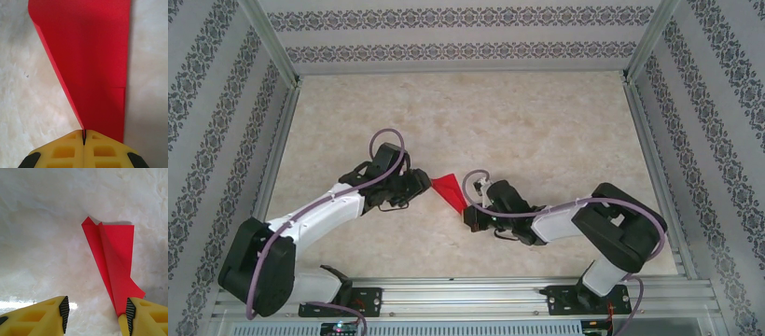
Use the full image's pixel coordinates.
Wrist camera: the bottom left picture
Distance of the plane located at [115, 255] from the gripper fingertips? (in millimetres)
106 mm

